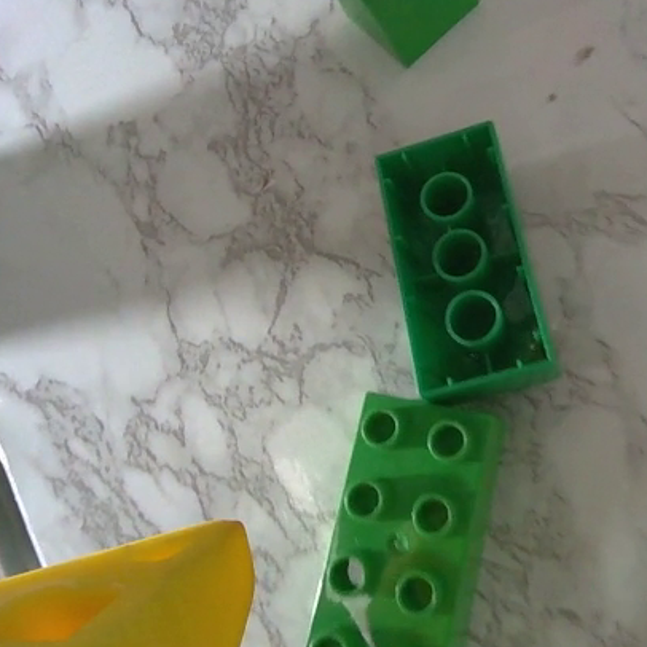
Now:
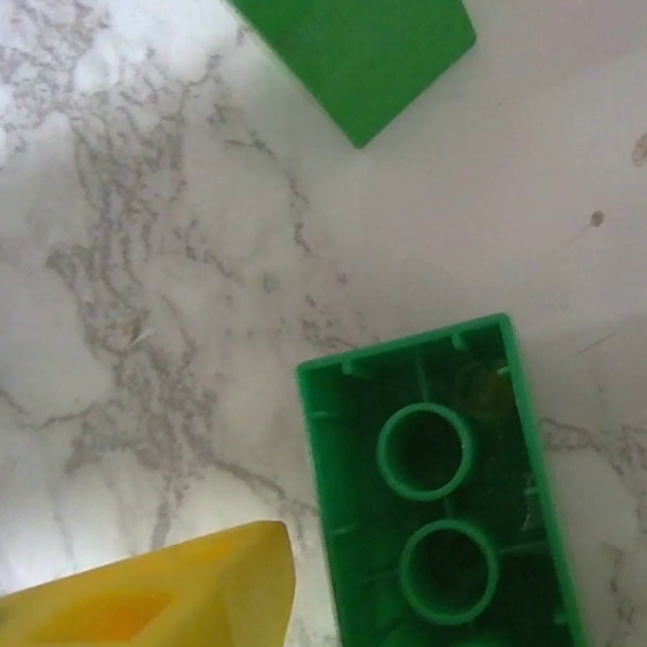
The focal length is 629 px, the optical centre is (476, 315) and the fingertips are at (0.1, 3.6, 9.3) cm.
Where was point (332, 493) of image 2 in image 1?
[396, 221]
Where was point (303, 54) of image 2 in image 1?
[377, 4]
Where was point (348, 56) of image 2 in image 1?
[402, 6]
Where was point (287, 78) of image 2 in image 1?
[362, 29]
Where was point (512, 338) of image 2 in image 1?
[495, 134]
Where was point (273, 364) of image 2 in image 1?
[353, 193]
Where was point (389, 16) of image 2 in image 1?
out of view
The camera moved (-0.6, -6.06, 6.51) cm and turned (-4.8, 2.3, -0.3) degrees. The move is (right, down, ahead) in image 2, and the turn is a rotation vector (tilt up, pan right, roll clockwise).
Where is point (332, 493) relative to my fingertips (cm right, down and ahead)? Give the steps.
Match in image 1: (396, 221)
Lens distortion: small
With the camera's turn undone = (396, 221) rotated by (4.8, -2.3, 0.3) degrees = (369, 165)
Parallax in y = 165 − 493 = -328 px
Pixels from centre = 165 − 315 = -150 px
Depth = (focal length × move down − pixels from centre × move ahead) ÷ parallax = (629 × (-6.06) − (-150) × 6.51) ÷ (-328) = (-3811.74 − (-976.5)) ÷ (-328) = -2835.24 ÷ (-328) = 8.6 cm
Right of the camera = (x − centre x) × depth ÷ focal length = (332 − 476) × 8.6 ÷ 629 = -2.0 cm
Down from the camera = (y − centre y) × depth ÷ focal length = (493 − 315) × 8.6 ÷ 629 = 2.4 cm
From the fingertips = (right, down, depth) − fingertips = (-2.0, 2.4, 8.6) − (0.1, 3.6, 9.3) = (-2.1, -1.2, -0.7) cm
Between the fingers? maybe
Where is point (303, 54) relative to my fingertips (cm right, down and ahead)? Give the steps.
Match in image 1: (377, 4)
Lens distortion: small
With the camera's turn undone = (377, 4) rotated by (4.8, -2.3, 0.3) degrees = (347, -68)
Parallax in y = -68 − 54 = -122 px
Pixels from centre = -68 − 315 = -383 px
Depth = (focal length × move down − pixels from centre × move ahead) ÷ parallax = (629 × (-6.06) − (-383) × 6.51) ÷ (-122) = (-3811.74 − (-2493.33)) ÷ (-122) = -1318.41 ÷ (-122) = 10.8 cm
Right of the camera = (x − centre x) × depth ÷ focal length = (303 − 476) × 10.8 ÷ 629 = -3.0 cm
Down from the camera = (y − centre y) × depth ÷ focal length = (54 − 315) × 10.8 ÷ 629 = -4.5 cm
From the fingertips = (right, down, depth) − fingertips = (-3.0, -4.5, 10.8) − (0.1, 3.6, 9.3) = (-3.1, -8.1, 1.5) cm
Between the fingers? no
